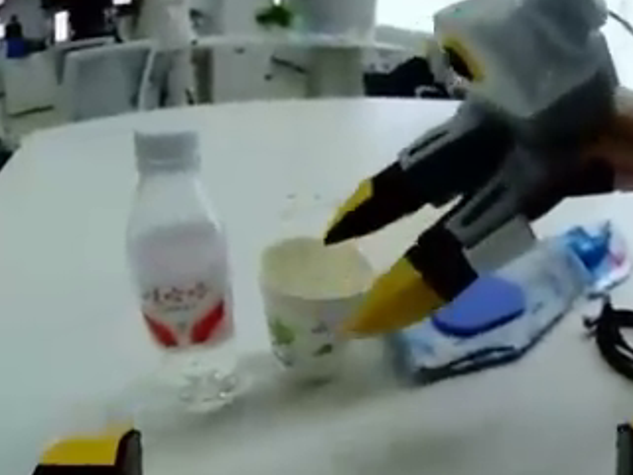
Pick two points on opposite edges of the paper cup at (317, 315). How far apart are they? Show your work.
Physical span ≈ 9.4 cm
Endpoints: (317, 239), (317, 379)
Apparent span = 379 - 239 = 140 px
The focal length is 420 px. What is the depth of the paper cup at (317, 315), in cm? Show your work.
Depth = focal length × physical span / apparent span = 420 × 9.4 / 140 = 28.2 cm
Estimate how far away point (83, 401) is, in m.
0.23
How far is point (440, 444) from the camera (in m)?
0.25
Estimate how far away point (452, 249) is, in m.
0.19
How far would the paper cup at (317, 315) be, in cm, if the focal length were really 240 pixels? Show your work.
Depth = focal length × physical span / apparent span = 240 × 9.4 / 140 = 16.1 cm
